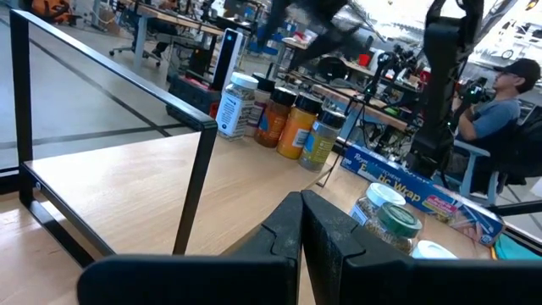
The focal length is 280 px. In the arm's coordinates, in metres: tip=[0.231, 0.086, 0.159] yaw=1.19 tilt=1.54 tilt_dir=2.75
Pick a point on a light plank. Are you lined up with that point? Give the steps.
Light plank: pixel (127, 191)
Going straight down, the gripper lands: below the picture
Error right in the picture ≈ -0.121 m
Error up in the picture ≈ 0.141 m
Picture right, in the arm's axes = (cos(yaw), sin(yaw)) = (cos(1.19), sin(1.19)) = (0.372, 0.928)
Picture up, in the arm's axes = (-sin(yaw), cos(yaw)) = (-0.928, 0.372)
Move = error right * picture right + error up * picture up = -0.121 * (0.372, 0.928) + 0.141 * (-0.928, 0.372) = (-0.176, -0.060) m
Goal = tip + move = (0.231, 0.086) + (-0.176, -0.060) = (0.055, 0.026) m
Distance to move = sqrt((-0.176)^2 + (-0.060)^2) = 0.186 m
Lined up (within 0.02 m)? 0.186 >= 0.02, so no
